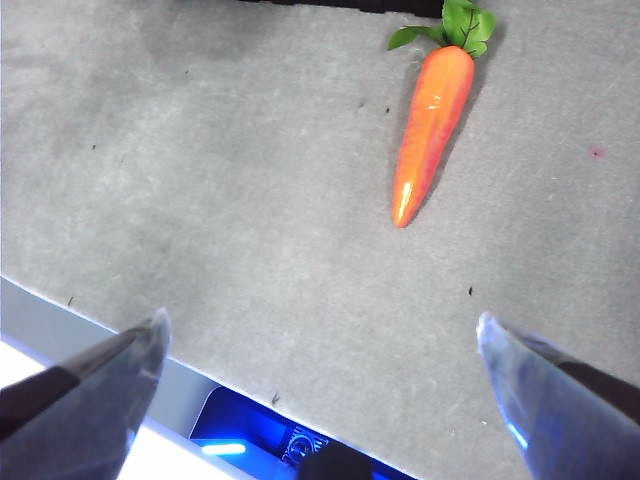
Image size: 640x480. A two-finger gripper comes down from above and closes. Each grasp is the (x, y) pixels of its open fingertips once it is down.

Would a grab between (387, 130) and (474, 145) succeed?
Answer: Yes

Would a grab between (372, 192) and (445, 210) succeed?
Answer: No

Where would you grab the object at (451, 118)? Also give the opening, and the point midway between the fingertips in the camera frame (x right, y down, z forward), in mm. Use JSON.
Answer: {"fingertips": [[393, 138], [460, 153]], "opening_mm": 54, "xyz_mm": [76, -73, 353]}

